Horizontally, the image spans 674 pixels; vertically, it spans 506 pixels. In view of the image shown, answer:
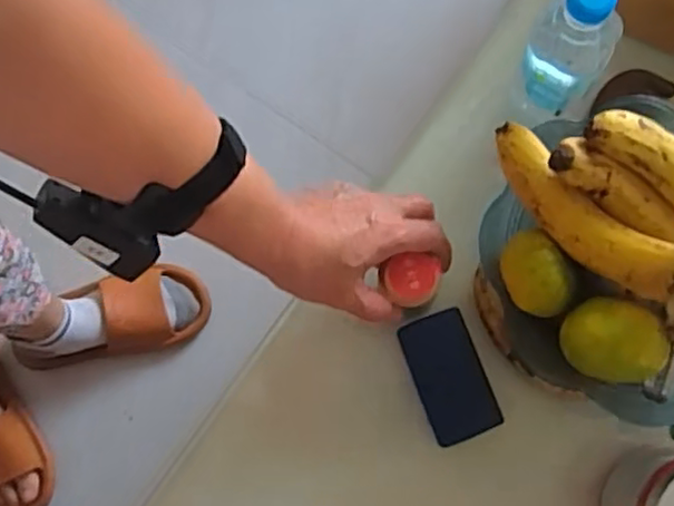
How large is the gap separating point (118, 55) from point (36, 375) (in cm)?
86.5

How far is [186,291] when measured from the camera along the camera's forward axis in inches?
41.44

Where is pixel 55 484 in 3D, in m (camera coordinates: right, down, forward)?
(-0.370, 0.304, 1.035)

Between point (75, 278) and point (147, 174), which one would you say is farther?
point (75, 278)

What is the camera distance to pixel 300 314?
3.259ft

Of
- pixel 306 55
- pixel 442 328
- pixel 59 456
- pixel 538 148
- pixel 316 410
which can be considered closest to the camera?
pixel 538 148

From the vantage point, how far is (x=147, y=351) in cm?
105.8

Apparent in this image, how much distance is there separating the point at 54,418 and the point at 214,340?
9.38 inches

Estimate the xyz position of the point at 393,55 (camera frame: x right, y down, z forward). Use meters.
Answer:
(0.100, -0.346, 1.228)

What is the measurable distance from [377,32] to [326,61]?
0.104 meters

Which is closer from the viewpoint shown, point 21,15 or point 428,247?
point 21,15

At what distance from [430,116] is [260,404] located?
1.664 feet

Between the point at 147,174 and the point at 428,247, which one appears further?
the point at 428,247

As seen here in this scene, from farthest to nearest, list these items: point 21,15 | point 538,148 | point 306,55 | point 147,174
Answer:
point 306,55
point 538,148
point 147,174
point 21,15

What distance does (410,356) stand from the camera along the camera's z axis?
0.549 meters

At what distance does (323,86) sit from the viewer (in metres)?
1.219

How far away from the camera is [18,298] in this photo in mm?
859

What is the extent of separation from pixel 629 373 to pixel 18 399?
2.890 feet

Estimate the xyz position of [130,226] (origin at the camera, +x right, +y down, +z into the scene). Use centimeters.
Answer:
(-11.2, -1.5, 40.8)

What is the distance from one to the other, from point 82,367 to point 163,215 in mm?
750

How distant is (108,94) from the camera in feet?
1.041

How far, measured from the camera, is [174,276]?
3.471 feet

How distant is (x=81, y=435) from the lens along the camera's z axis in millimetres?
1064
